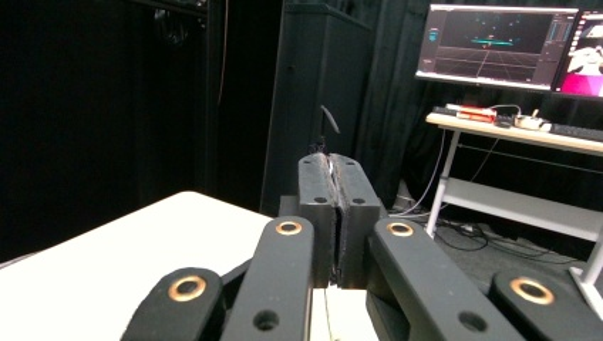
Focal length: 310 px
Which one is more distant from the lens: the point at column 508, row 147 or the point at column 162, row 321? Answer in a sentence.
The point at column 508, row 147 is the farther one.
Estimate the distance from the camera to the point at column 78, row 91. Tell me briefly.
About 0.97 m.
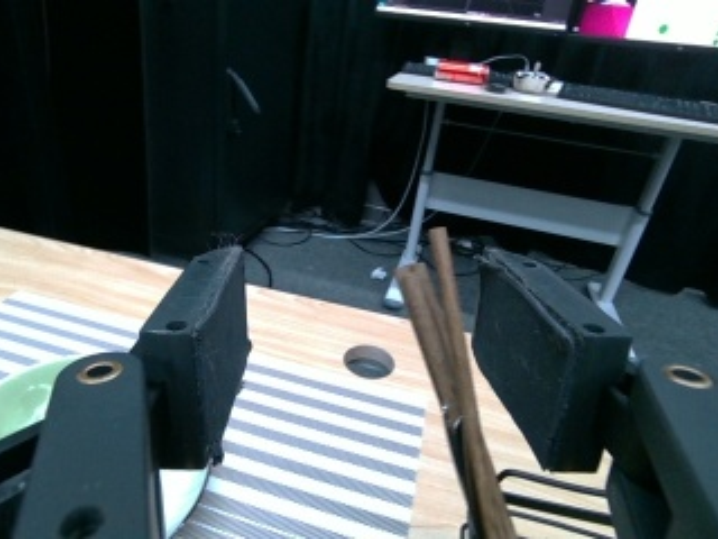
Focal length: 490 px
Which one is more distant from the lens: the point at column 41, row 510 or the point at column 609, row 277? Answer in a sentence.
The point at column 609, row 277 is the farther one.
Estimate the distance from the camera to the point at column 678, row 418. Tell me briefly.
About 0.06 m.
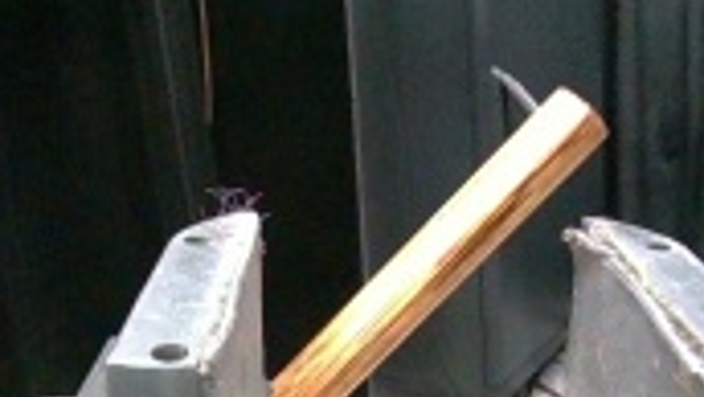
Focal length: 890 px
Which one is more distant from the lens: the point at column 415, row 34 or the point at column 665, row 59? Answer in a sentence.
The point at column 665, row 59 is the farther one.
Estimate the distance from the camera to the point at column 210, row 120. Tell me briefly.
About 1.52 m.
